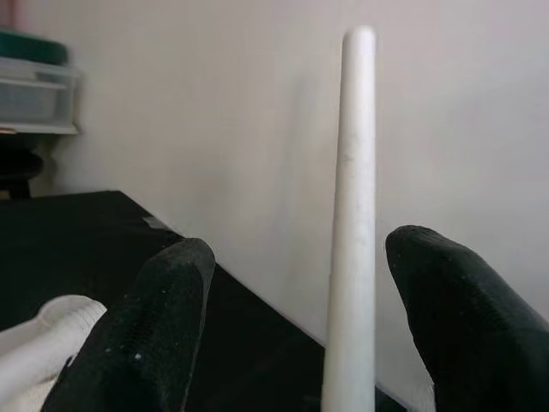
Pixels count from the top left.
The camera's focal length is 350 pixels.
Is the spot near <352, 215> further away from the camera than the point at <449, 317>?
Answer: yes
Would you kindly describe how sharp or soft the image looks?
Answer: Somewhat soft and slightly blurry.
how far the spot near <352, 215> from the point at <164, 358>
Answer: 0.080 m
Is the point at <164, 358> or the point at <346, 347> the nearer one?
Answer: the point at <164, 358>
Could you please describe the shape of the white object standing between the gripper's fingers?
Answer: A long, slender rod with a rounded tip.
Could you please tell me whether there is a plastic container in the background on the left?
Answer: Yes, there is.
